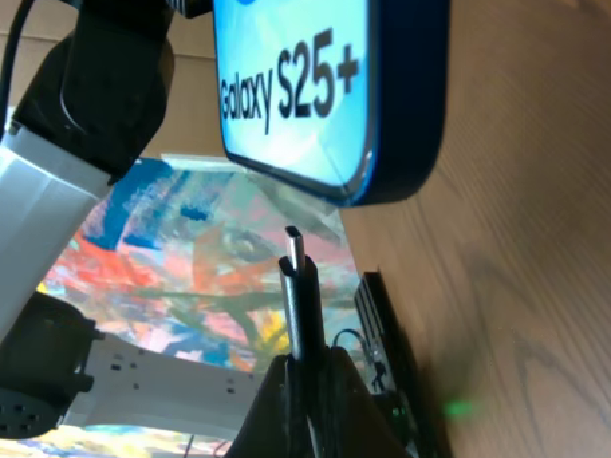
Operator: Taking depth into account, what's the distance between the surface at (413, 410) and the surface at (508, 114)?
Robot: 12.3 inches.
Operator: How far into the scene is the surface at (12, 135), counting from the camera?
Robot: 8.2 inches.
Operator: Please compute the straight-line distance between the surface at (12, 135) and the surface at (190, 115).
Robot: 24.8 inches.
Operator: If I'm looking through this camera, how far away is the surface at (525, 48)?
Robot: 13.8 inches.
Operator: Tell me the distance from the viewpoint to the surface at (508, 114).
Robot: 14.5 inches.
